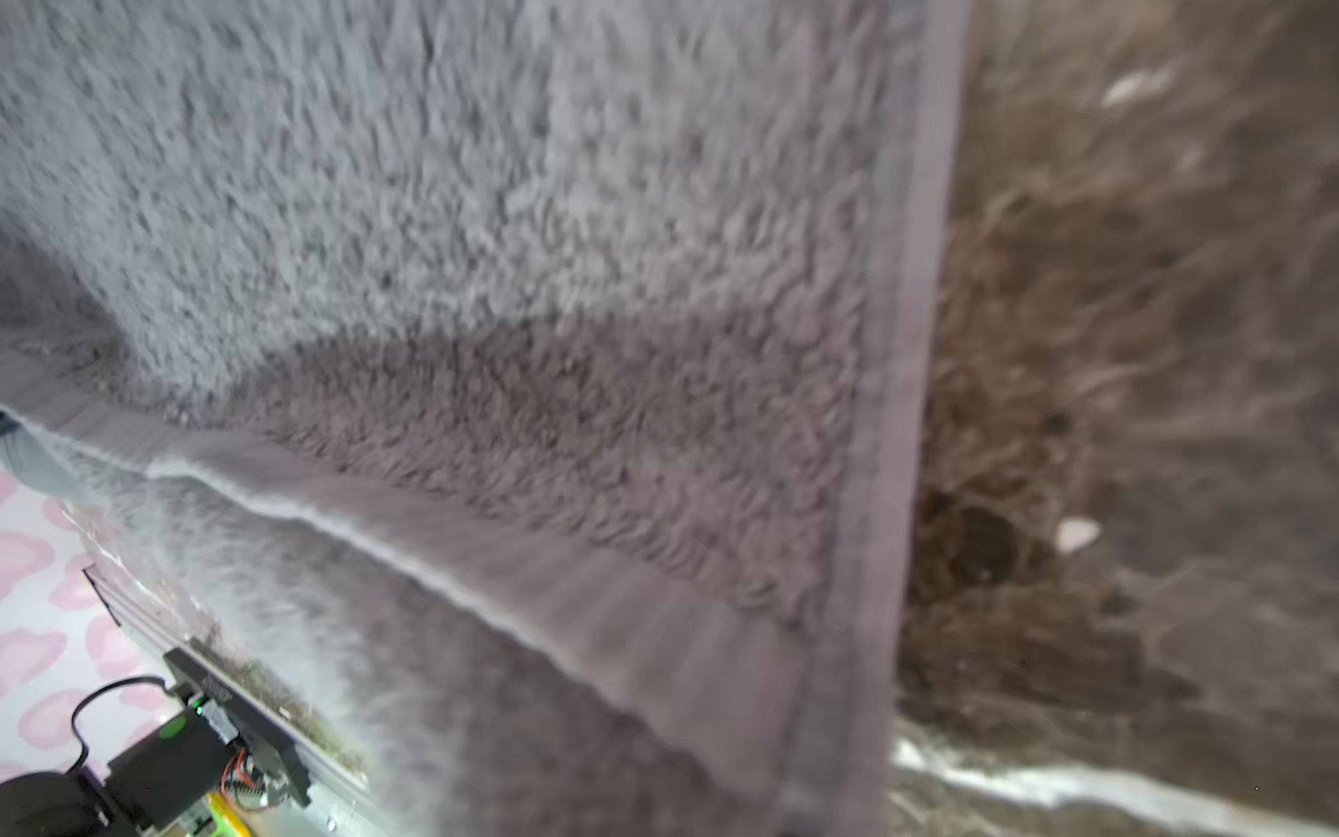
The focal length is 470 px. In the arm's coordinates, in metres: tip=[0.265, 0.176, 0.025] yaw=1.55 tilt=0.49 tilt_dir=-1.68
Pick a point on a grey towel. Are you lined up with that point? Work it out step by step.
Grey towel: pixel (467, 294)
Spot straight below the gripper: (692, 628)
Error right in the picture ≈ -0.039 m
Error up in the picture ≈ 0.069 m
Picture right, in the arm's axes = (cos(yaw), sin(yaw)) = (cos(1.55), sin(1.55)) = (0.021, 1.000)
Picture up, in the arm's axes = (-sin(yaw), cos(yaw)) = (-1.000, 0.021)
Move = error right × picture right + error up × picture up = -0.039 × (0.021, 1.000) + 0.069 × (-1.000, 0.021) = (-0.070, -0.038) m
Goal = tip + move = (0.265, 0.176) + (-0.070, -0.038) = (0.195, 0.138) m
Length of the move = √((-0.070)² + (-0.038)²) = 0.080 m
Lined up (within 0.02 m)? 0.080 ≥ 0.02, so no
